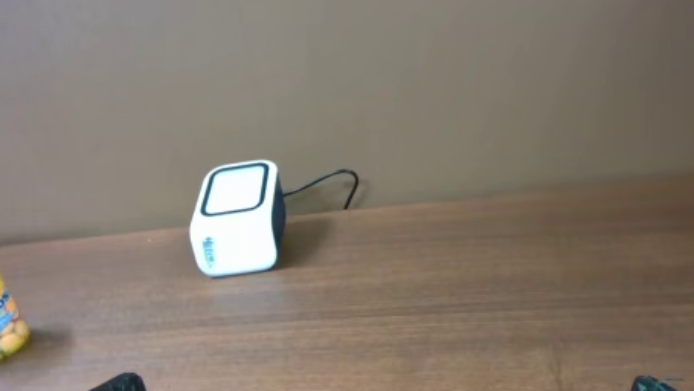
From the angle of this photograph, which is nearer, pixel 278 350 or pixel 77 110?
pixel 278 350

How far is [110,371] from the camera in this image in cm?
42.6

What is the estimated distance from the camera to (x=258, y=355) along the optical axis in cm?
40.8

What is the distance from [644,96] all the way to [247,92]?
1.542 feet

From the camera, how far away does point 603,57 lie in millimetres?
538

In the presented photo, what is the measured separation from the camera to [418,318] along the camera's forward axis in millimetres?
412

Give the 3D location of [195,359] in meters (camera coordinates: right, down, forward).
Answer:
(-0.125, 0.138, 0.418)

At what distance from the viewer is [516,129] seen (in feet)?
1.923

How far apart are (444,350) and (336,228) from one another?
26.2 cm

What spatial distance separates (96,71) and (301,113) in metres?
0.262

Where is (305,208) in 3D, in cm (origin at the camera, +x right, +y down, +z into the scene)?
(-5.4, 1.8, 67.5)

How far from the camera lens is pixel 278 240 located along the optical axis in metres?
0.546

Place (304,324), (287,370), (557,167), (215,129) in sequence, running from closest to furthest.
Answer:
(287,370), (304,324), (557,167), (215,129)

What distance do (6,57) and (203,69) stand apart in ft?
0.842

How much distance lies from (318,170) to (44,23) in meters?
0.372

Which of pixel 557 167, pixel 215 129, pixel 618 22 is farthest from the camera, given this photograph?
pixel 215 129

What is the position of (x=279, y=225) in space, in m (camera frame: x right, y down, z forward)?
(-0.073, 0.034, 0.559)

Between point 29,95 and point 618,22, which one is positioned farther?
point 29,95

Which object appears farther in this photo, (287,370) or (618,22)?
(618,22)

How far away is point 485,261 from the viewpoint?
0.473m

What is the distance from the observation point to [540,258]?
46.0 cm

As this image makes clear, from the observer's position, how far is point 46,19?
2.077 ft

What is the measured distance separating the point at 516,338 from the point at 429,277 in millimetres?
116
